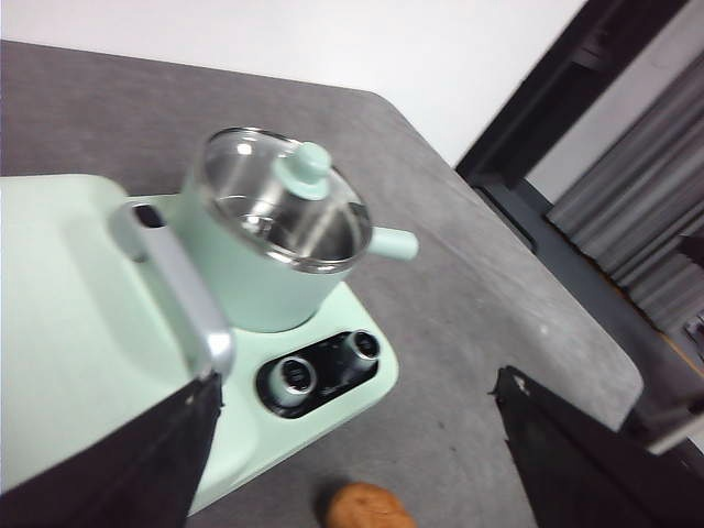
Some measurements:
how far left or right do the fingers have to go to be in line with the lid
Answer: With respect to the gripper tips, the lateral displacement of the lid is 0.072 metres to the left.
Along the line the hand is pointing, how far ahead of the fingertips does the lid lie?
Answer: To be level with the lid, the gripper must still advance 0.293 metres.
